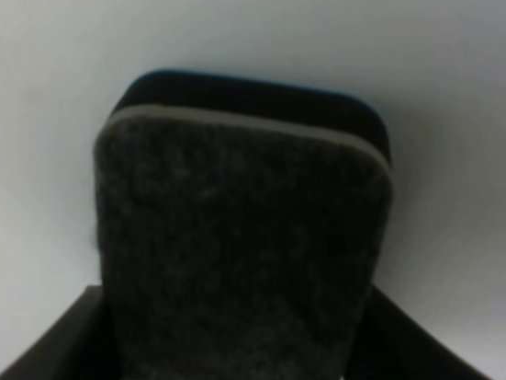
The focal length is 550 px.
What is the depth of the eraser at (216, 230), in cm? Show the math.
True size: about 4.9 cm
Opposite edges: (97, 230), (383, 230)
Size in the image = 383 - 97 = 286 px
Distance = focal length * true size / size in the image = 550 * 4.9 / 286 = 9.4 cm
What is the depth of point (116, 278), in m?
0.10
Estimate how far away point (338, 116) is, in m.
0.09
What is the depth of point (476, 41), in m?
0.09
